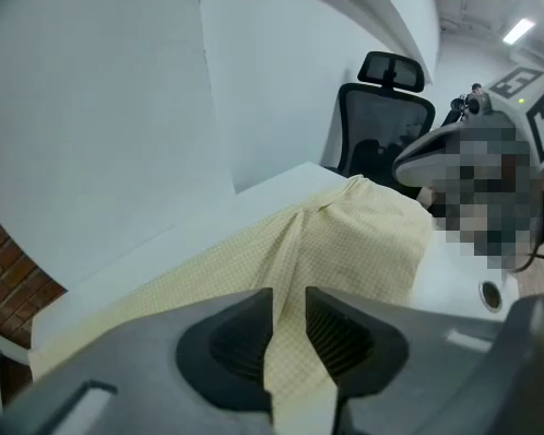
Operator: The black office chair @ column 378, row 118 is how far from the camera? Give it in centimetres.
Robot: 65.0 centimeters
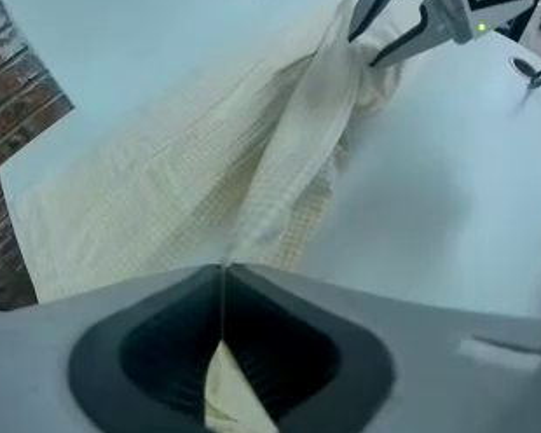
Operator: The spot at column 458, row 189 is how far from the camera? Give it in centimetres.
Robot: 26.4 centimeters
